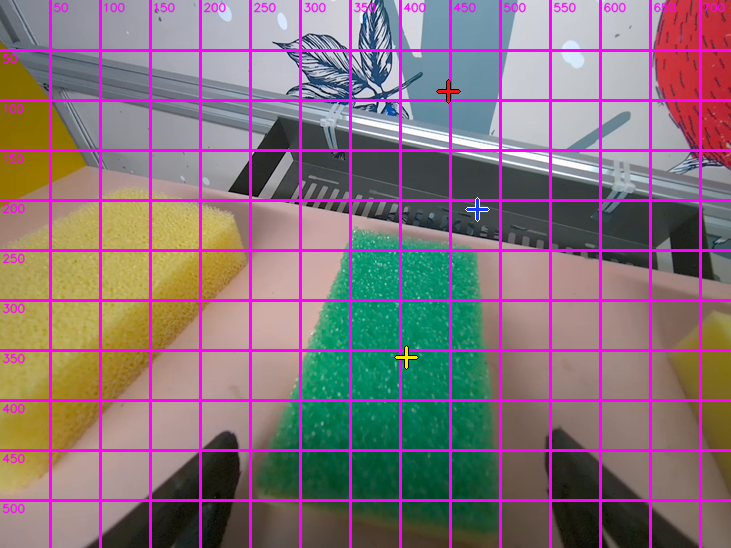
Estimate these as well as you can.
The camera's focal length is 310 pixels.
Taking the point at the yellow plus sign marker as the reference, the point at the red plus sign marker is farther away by 8.0 inches.
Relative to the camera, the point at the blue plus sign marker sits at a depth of 12.5 inches.
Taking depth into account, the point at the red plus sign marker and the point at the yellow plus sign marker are 11.8 inches apart.
